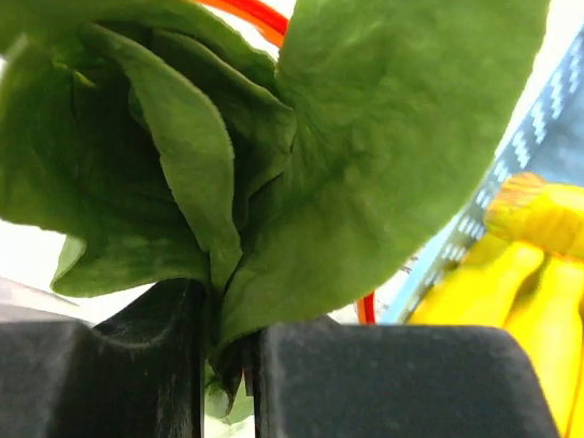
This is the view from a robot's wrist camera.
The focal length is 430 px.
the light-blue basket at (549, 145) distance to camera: 0.238 m
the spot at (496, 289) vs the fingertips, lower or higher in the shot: lower
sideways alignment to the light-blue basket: 0.179 m right
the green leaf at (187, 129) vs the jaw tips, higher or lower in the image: higher
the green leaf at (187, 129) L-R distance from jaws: 0.006 m left
